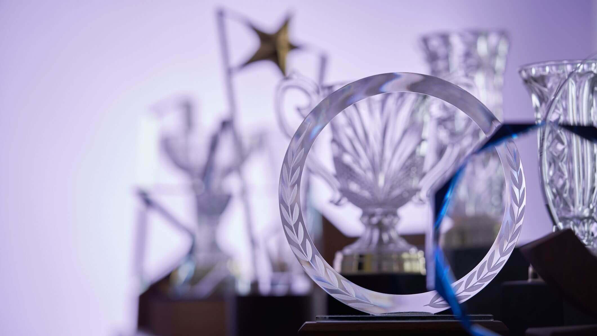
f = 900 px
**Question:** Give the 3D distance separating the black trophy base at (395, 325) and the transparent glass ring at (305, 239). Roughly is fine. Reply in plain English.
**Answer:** About 0.08 m.

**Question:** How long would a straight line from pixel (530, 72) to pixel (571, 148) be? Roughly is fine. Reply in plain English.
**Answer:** Estimated: 0.07 m.

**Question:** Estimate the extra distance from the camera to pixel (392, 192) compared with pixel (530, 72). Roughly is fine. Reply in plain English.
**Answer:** Approximately 0.12 m.

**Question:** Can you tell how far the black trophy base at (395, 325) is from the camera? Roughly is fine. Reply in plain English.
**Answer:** Looks like 0.59 m.

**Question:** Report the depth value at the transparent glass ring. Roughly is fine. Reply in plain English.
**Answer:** 0.61 m or so.

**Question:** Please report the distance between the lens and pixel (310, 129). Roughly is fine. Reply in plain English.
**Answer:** Roughly 0.61 m from the viewpoint.

